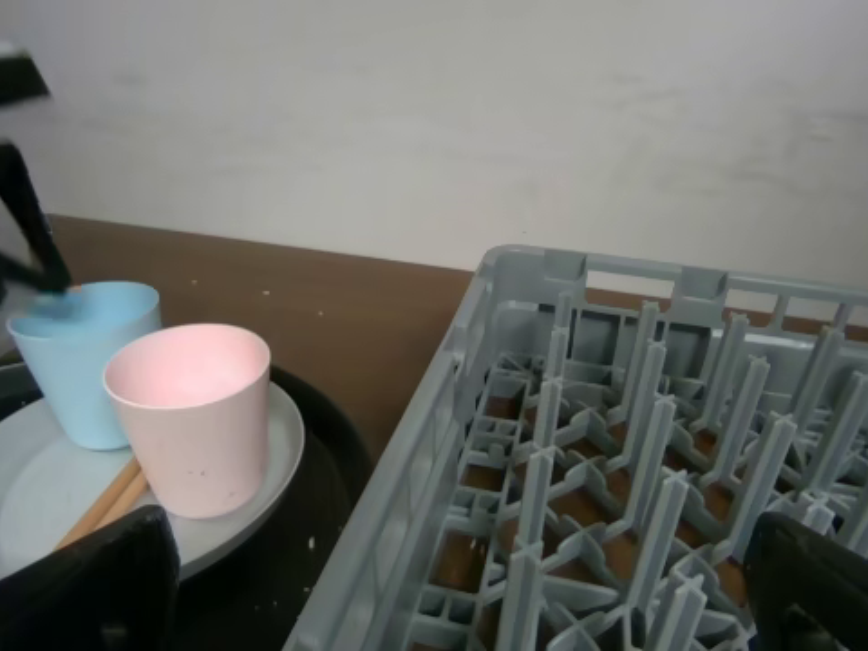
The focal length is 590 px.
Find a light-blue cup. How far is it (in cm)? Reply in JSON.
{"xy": [102, 308], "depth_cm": 36.5}
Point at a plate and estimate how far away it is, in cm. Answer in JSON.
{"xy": [26, 480], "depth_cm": 33.4}
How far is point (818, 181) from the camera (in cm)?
53.7
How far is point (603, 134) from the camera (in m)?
0.559
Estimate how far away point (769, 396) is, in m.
0.419
